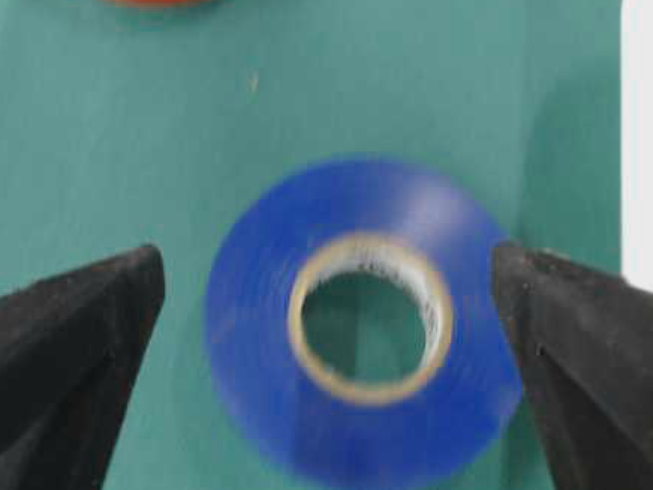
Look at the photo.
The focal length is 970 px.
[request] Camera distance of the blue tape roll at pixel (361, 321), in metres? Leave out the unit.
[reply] 0.236
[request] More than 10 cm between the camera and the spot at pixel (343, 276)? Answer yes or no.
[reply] Yes.
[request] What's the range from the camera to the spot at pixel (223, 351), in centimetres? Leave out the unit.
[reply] 21.2
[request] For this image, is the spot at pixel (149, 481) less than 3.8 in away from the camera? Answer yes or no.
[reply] No.
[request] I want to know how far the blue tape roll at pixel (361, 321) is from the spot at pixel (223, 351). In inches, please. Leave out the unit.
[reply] 1.6
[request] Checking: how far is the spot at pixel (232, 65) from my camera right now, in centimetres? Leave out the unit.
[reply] 25.6
